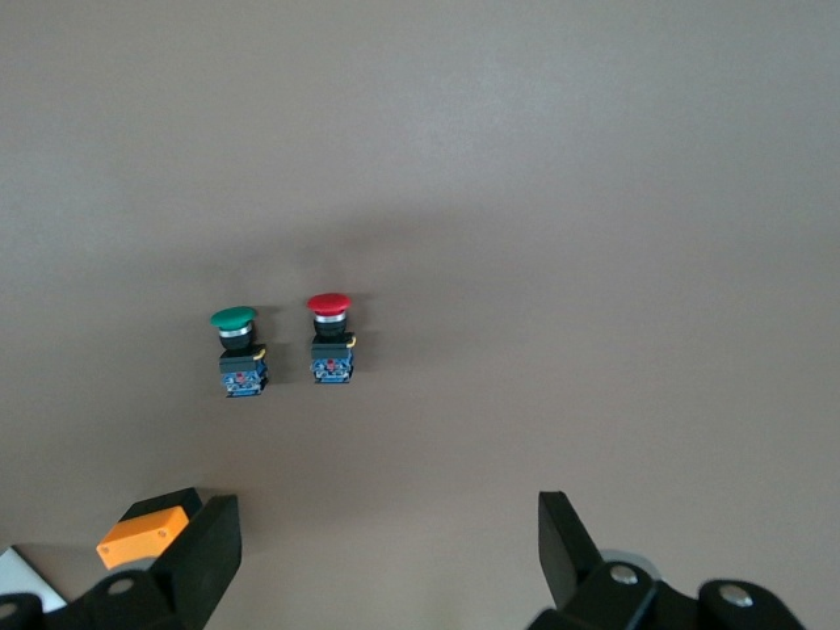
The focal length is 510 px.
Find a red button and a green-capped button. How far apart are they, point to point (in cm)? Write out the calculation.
Red button: at (328, 305), depth ≈ 44.7 cm
Green-capped button: at (234, 318), depth ≈ 45.2 cm
Difference across the image ≈ 8.6 cm
Depth difference = 45.2 - 44.7 = 0.5 cm
Total distance = √(difference across the image² + depth difference²) = √(8.6² + 0.5²) = 8.6 cm
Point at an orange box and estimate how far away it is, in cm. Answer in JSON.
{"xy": [141, 537], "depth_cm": 47.1}
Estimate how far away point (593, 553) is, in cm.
11.5
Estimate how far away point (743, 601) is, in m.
0.092
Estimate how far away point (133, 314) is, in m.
0.473
